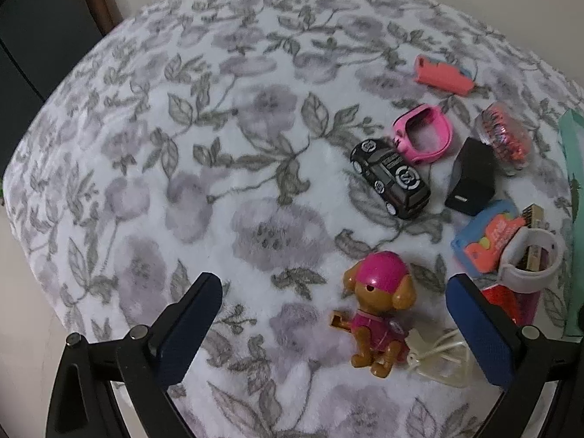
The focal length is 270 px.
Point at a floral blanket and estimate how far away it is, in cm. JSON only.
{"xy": [194, 146], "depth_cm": 22.3}
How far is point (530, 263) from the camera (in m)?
0.174
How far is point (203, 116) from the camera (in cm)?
23.8
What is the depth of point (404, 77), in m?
0.270
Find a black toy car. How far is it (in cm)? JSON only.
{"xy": [402, 188], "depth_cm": 18.7}
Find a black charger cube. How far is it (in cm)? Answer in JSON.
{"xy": [472, 182], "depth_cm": 17.7}
